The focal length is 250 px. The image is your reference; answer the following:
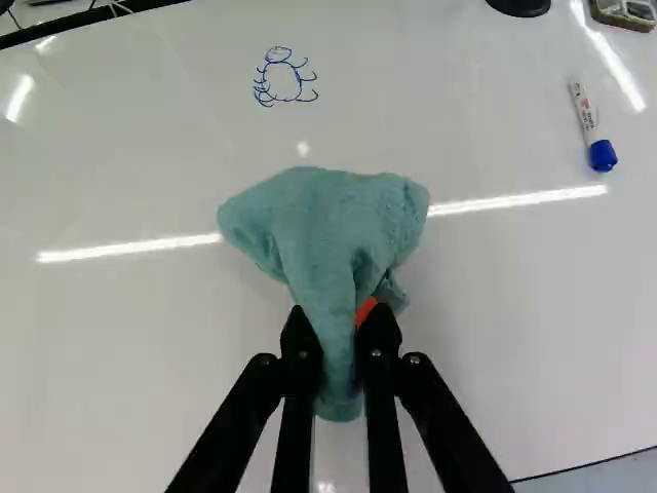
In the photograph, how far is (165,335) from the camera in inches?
8.24

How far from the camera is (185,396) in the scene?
19.5 cm

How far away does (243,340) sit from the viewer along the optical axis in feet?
0.673

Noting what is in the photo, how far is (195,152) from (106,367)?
219 millimetres

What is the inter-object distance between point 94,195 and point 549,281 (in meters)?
0.447

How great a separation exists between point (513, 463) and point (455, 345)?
87 millimetres

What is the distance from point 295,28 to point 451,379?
1.418 feet

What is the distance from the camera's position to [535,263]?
0.211m

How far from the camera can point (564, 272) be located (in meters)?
0.207

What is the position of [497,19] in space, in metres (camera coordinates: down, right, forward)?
(-0.303, 0.202, 0.299)

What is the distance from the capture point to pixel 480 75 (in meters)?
0.273

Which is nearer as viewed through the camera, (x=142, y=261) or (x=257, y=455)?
(x=257, y=455)

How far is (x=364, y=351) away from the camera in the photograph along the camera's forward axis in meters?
0.116

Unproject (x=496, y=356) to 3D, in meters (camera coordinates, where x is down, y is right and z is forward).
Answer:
(0.078, 0.125, 0.192)

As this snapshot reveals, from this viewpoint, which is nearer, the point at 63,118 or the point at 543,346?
the point at 543,346

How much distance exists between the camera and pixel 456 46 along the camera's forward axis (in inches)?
11.32

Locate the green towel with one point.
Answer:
[329,232]

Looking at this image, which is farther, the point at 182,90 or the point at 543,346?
the point at 182,90

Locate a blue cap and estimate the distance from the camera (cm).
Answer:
(603,156), 22.1 cm
